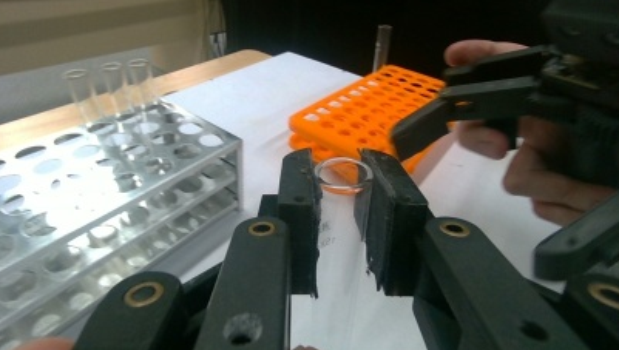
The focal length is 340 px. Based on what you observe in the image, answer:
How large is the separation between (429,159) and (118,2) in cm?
155.7

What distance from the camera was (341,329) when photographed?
0.104m

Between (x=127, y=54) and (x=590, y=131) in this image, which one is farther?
(x=127, y=54)

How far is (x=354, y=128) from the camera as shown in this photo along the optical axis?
0.339 meters

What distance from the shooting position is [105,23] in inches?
54.81

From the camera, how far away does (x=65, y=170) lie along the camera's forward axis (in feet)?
0.685

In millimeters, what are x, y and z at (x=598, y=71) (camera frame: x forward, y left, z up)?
(159, -135, 49)

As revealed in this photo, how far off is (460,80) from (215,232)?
0.217 metres

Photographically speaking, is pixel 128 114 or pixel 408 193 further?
pixel 128 114

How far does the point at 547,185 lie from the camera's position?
205mm

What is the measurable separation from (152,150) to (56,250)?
8.8 cm

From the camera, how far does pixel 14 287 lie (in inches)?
6.72

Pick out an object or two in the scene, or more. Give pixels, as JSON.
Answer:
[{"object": "clear glass test tube", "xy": [338, 236]}]

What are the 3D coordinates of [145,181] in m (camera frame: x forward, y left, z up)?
(0.210, 0.104, -0.004)

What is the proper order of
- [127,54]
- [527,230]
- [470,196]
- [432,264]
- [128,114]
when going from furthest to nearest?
1. [127,54]
2. [470,196]
3. [527,230]
4. [128,114]
5. [432,264]

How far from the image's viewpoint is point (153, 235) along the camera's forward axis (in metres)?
0.236

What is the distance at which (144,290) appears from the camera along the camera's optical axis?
0.196 feet

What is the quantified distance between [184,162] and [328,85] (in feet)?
1.167
